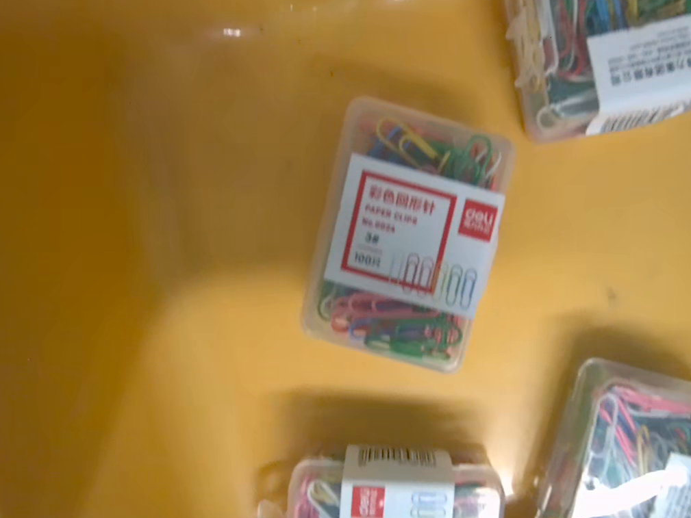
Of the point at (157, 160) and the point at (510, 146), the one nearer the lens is the point at (510, 146).
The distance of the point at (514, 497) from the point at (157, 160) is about 17 cm.
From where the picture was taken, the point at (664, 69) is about 12 cm away.
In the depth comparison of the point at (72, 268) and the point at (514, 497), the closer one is the point at (72, 268).
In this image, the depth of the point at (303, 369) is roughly 17 cm.
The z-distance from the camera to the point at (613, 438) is 13 cm.
